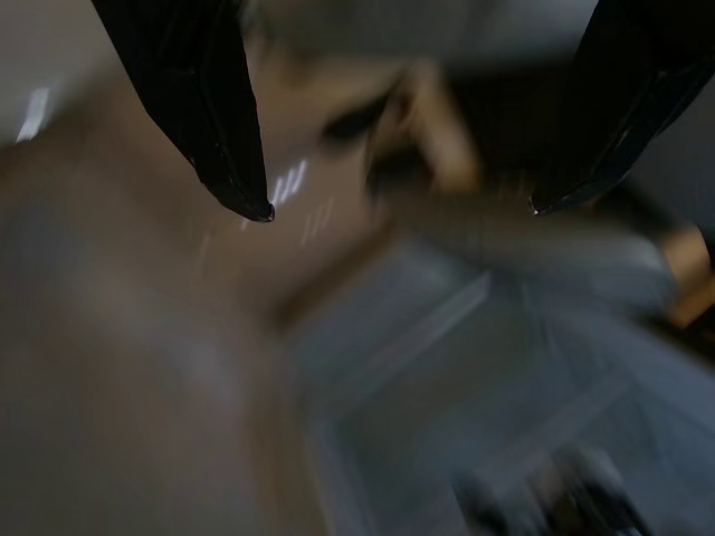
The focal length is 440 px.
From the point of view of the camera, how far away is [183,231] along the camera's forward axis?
35.87 inches

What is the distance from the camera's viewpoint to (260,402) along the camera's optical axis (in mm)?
826

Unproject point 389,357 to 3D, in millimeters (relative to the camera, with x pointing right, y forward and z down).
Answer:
(64, 916, 170)

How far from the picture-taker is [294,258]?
1004 millimetres

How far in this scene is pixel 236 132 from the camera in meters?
0.082

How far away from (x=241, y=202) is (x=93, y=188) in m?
0.930

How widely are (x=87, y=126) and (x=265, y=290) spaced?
1.583 ft

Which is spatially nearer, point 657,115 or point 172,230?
point 657,115

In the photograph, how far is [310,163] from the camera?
0.981 meters

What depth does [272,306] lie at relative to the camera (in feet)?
3.134

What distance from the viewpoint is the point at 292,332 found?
93.2 cm

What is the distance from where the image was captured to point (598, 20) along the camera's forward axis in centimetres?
8.1

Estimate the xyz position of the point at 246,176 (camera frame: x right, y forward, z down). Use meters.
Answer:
(-0.023, 0.092, -0.021)

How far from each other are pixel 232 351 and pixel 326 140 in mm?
481

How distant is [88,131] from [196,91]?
98.6cm

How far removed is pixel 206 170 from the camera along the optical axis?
8.5 cm

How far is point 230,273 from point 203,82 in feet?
3.008

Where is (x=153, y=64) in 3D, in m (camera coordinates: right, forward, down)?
(-0.030, 0.065, -0.031)
